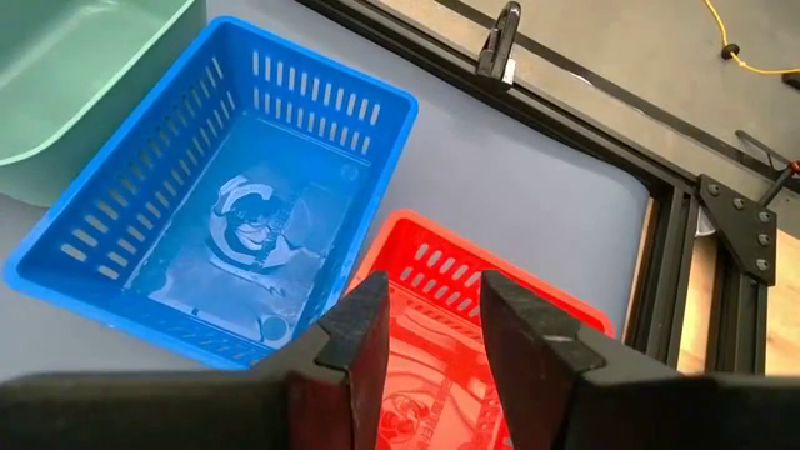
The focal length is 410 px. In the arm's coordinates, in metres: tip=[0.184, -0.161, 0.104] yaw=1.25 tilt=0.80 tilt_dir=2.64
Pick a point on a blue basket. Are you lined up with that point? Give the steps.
Blue basket: pixel (188, 225)
Where the gripper would land if lowered straight down: (381, 347)
Gap right in the picture ~ -0.104 m
Gap up in the picture ~ 0.059 m
Picture right, in the arm's axes = (cos(yaw), sin(yaw)) = (cos(1.25), sin(1.25)) = (0.315, 0.949)
Picture up, in the arm's axes = (-sin(yaw), cos(yaw)) = (-0.949, 0.315)
Move = gap right * picture right + gap up * picture up = -0.104 * (0.315, 0.949) + 0.059 * (-0.949, 0.315) = (-0.089, -0.080) m
Goal = tip + move = (0.184, -0.161) + (-0.089, -0.080) = (0.095, -0.241) m
Distance to move = sqrt((-0.089)**2 + (-0.080)**2) = 0.120 m
Lined up (within 0.02 m)? 0.120 >= 0.02, so no
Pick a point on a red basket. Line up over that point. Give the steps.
Red basket: pixel (445, 328)
Where the gripper would land if lowered straight down: (381, 347)
Gap right in the picture ~ 0.035 m
Gap up in the picture ~ 0.011 m
Picture right, in the arm's axes = (cos(yaw), sin(yaw)) = (cos(1.25), sin(1.25)) = (0.315, 0.949)
Picture up, in the arm's axes = (-sin(yaw), cos(yaw)) = (-0.949, 0.315)
Move = gap right * picture right + gap up * picture up = 0.035 * (0.315, 0.949) + 0.011 * (-0.949, 0.315) = (0.001, 0.037) m
Goal = tip + move = (0.184, -0.161) + (0.001, 0.037) = (0.185, -0.124) m
Distance to move = sqrt(0.001**2 + 0.037**2) = 0.037 m
Lined up before moving (within 0.02 m)? 0.037 >= 0.02, so no
